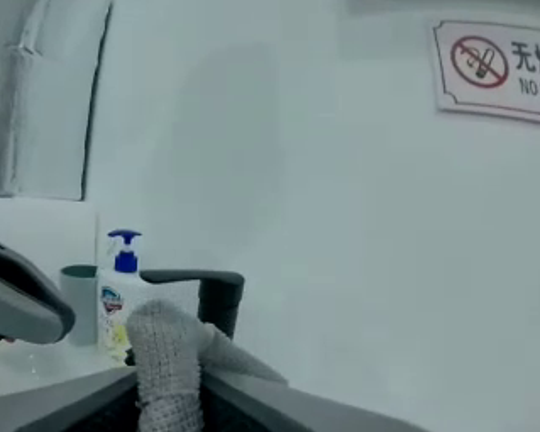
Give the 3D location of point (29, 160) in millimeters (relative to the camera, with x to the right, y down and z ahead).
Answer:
(-508, -139, 386)

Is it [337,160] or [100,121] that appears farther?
[100,121]

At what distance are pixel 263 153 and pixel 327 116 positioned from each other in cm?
9.5

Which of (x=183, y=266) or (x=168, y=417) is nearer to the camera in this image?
(x=168, y=417)

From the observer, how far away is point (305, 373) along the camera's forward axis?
0.294 metres

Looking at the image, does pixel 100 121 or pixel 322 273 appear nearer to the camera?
pixel 322 273

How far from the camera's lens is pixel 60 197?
1.503ft

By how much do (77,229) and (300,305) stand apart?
1.574ft

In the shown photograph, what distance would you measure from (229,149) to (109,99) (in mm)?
392

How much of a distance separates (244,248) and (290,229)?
0.067 meters

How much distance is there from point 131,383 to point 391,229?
0.932ft

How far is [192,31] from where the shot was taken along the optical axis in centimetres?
42.2

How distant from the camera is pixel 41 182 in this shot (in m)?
0.415

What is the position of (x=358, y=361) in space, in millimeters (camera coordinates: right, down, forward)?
(108, 158, 275)

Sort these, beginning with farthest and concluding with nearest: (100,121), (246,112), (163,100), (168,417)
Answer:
(100,121) → (163,100) → (246,112) → (168,417)

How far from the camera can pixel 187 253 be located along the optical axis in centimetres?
38.2

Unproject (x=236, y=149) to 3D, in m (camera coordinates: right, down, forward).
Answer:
(-0.046, -0.096, 0.369)

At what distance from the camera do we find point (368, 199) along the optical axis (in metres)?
0.300

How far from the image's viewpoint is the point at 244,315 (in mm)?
334

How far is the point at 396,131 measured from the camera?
29.4 cm

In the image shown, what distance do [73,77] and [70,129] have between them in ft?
0.470

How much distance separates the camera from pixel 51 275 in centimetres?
38.6

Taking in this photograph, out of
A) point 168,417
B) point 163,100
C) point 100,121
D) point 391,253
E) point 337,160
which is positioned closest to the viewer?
point 168,417
